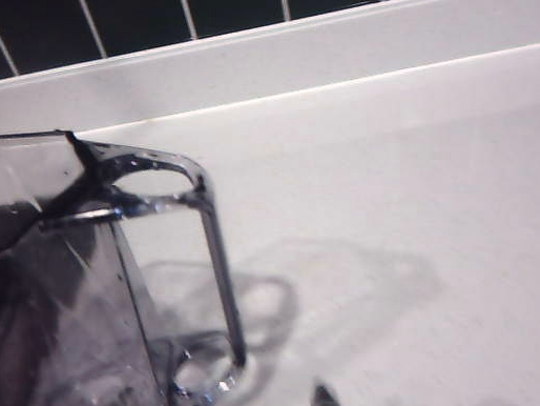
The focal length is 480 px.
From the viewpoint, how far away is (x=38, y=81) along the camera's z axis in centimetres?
40.0

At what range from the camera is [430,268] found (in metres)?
0.212

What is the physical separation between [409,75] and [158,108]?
21.4 cm

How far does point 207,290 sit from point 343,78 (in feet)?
0.815

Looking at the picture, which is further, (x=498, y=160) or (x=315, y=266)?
(x=498, y=160)

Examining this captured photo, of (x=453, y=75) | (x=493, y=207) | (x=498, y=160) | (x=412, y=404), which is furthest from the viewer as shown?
(x=453, y=75)

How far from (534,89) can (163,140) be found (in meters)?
0.277

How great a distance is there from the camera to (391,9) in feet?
1.241

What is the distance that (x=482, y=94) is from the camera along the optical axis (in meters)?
0.347

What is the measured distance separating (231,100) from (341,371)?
287 millimetres

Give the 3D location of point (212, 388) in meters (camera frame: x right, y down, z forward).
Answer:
(-0.022, 0.070, 0.180)

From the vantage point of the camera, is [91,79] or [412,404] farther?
[91,79]

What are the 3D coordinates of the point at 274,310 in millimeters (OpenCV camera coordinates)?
(2, 47, 208)

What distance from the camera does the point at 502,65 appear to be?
14.92 inches

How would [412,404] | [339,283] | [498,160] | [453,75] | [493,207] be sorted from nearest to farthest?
[412,404] → [339,283] → [493,207] → [498,160] → [453,75]

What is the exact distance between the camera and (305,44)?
0.389m

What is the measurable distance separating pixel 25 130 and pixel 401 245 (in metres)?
0.348

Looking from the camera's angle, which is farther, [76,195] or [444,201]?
[444,201]

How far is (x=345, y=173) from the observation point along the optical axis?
0.962 ft

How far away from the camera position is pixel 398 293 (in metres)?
0.203

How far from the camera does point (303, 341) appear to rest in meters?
0.191

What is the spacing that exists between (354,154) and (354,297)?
12.9cm

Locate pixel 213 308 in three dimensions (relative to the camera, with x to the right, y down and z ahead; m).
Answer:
(-0.025, 0.048, 0.216)
